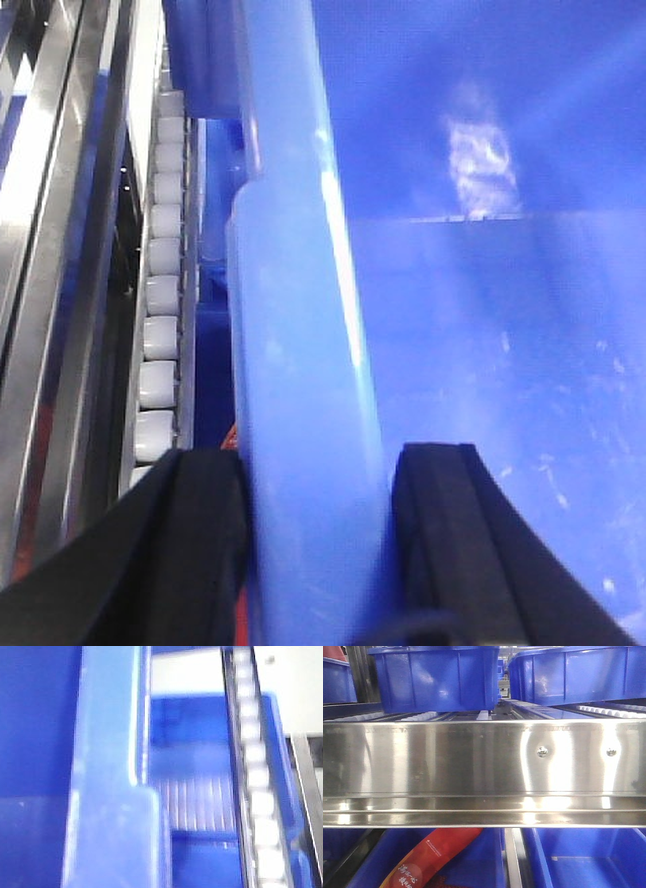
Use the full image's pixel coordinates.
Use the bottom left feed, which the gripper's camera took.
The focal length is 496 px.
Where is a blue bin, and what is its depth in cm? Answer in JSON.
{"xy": [109, 816], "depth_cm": 10.9}
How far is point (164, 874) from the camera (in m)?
0.102
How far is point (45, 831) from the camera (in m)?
0.312
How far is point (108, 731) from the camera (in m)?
0.124
